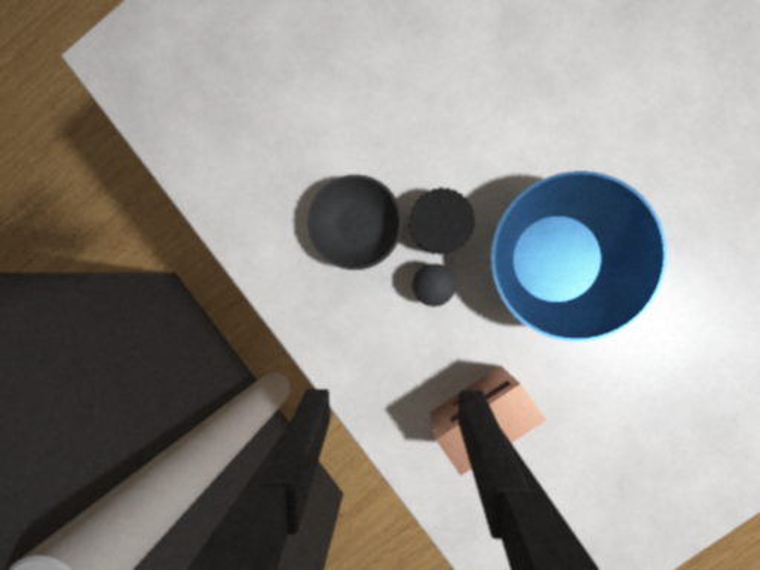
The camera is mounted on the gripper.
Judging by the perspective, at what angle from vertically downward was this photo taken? 4 deg
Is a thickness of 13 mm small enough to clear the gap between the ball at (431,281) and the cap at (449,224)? No
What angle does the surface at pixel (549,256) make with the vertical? 90 deg
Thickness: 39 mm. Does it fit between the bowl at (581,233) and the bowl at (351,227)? Yes
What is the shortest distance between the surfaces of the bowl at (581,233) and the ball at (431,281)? 34 mm
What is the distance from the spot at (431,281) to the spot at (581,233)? 146 mm
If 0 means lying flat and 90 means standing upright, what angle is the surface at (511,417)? 0 deg
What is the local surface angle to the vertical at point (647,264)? 27 deg
